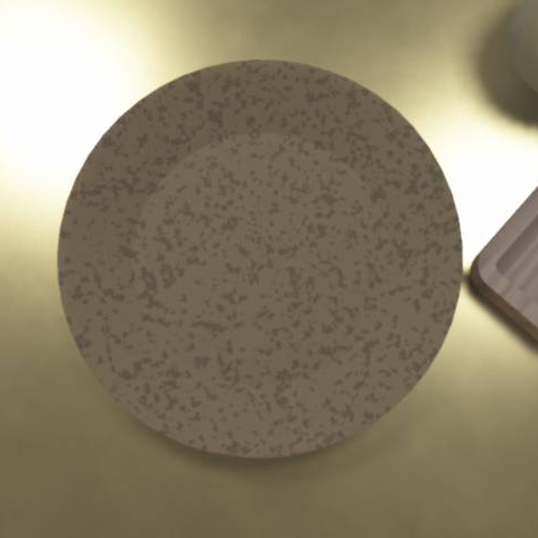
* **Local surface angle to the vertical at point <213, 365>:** 90 degrees
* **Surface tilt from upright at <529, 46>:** 0 degrees
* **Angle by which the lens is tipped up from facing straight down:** 11 degrees
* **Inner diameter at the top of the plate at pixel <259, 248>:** 18.9 centimeters
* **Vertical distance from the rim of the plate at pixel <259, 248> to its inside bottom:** 1.6 centimeters
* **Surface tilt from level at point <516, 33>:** 90 degrees
